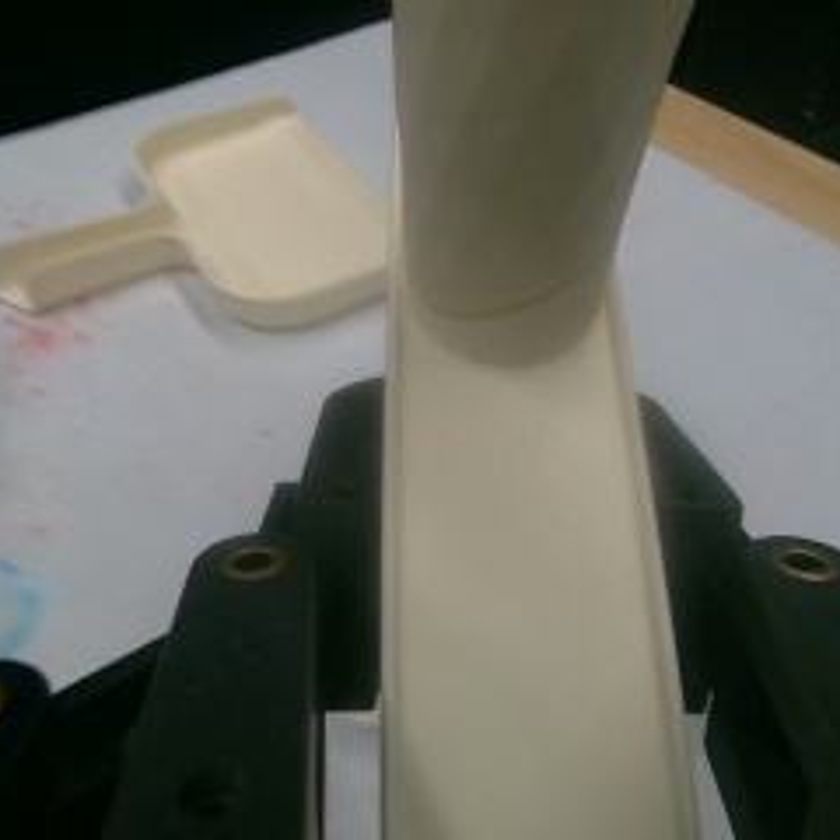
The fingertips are 12.8cm off the work surface.
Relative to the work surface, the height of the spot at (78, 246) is 1.6cm.
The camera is 21.6cm above the work surface.
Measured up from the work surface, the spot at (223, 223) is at 0.0cm.
